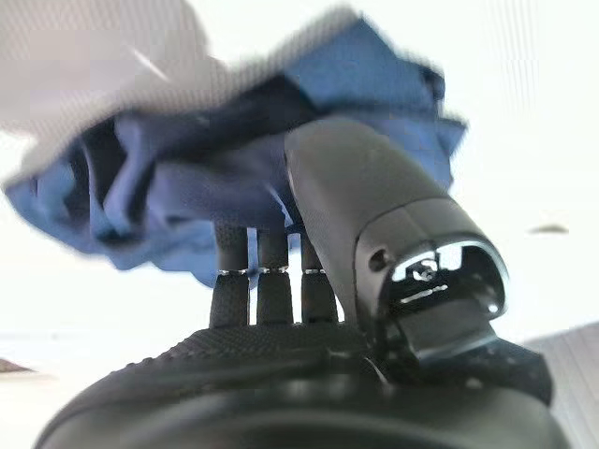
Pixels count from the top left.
What depth would a depth sensor at the camera report for the surface at (x=481, y=366)?

Roughly 5.0 cm

What's the z-distance of the surface at (x=461, y=361) from the camera?

Roughly 5.0 cm

Distance from the surface at (x=461, y=361) to the surface at (x=481, y=366)?

Roughly 0.4 cm

